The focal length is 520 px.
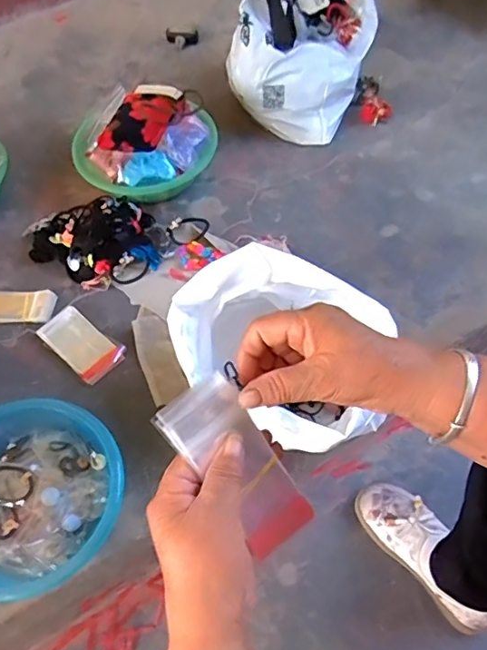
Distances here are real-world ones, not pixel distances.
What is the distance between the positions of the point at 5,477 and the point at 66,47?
102.1cm

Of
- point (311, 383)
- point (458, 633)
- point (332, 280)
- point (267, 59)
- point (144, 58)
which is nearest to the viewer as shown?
point (311, 383)

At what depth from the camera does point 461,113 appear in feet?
3.289

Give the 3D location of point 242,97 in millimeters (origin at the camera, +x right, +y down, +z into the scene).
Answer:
(-2, -417, 1010)

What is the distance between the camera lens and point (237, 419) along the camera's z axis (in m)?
0.355

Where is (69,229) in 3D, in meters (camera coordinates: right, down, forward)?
(-0.282, -0.152, 0.861)

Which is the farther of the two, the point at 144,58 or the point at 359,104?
the point at 144,58

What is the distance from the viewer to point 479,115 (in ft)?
3.263

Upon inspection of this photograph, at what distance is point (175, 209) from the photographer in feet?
3.056

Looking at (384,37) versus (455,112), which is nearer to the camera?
(455,112)

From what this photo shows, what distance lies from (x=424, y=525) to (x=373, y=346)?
53.4cm

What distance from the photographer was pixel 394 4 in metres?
1.274

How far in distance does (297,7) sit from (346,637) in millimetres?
1053

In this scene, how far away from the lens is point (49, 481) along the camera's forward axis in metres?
0.620

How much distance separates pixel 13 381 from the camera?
741 millimetres

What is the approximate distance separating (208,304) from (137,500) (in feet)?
0.878

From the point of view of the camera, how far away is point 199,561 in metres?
0.286

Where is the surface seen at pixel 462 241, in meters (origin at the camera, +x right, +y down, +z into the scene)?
(0.351, -0.132, 0.862)

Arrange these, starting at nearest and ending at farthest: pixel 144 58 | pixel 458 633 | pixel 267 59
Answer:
pixel 458 633 → pixel 267 59 → pixel 144 58

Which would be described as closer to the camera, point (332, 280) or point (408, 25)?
point (332, 280)

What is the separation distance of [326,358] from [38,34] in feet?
4.114

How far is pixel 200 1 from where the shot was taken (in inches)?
51.14

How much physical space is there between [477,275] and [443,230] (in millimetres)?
94
